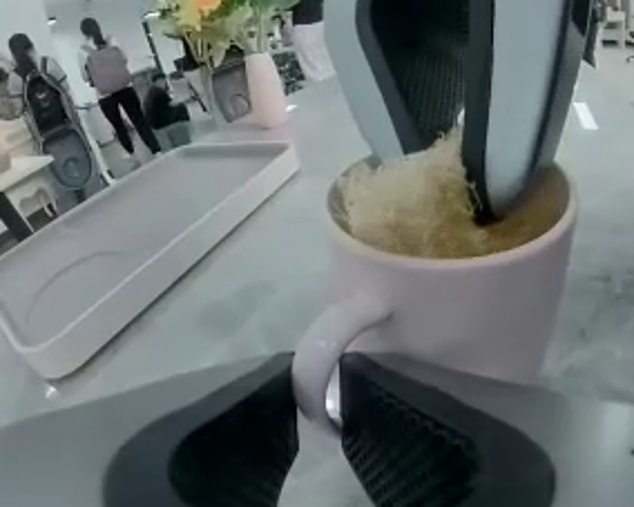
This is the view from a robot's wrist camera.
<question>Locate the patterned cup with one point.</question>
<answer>I can't answer that: there isn't a patterned cup in the photo.</answer>
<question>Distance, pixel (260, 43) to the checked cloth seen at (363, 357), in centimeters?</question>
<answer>I can't see the checked cloth here.</answer>
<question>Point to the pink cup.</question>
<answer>(467, 291)</answer>
